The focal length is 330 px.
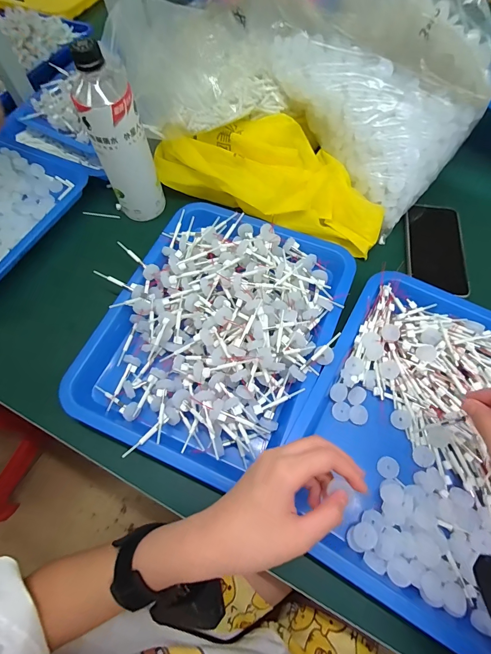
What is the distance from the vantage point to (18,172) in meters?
0.555

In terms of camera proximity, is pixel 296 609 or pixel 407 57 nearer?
pixel 407 57

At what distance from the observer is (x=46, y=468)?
46.64 inches

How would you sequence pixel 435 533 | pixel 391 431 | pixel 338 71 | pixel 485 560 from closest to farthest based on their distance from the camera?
pixel 485 560, pixel 435 533, pixel 391 431, pixel 338 71

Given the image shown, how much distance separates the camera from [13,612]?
10.57 inches

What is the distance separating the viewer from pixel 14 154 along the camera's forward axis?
56.4cm

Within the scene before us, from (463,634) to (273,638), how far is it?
0.264 meters

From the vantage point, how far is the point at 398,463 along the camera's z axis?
351 millimetres

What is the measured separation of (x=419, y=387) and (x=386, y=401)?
0.129ft

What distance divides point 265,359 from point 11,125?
0.631 meters

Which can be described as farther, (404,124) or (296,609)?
(296,609)

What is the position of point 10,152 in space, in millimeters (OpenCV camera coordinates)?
(-396, -294, 564)

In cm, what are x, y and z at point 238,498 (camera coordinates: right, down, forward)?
(-0.5, 13.0, 25.3)

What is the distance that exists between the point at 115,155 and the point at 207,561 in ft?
1.447

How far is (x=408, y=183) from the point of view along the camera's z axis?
44.9 cm

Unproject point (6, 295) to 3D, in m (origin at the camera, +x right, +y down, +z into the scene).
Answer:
(-0.338, -0.044, 0.473)

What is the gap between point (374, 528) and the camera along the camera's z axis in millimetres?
320

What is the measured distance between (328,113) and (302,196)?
10.9cm

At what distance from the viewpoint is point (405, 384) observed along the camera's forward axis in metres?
0.375

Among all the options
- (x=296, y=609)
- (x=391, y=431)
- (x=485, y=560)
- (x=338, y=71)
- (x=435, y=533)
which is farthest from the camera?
(x=296, y=609)

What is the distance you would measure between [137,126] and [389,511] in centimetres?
51.2

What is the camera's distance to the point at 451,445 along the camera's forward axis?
0.354 metres
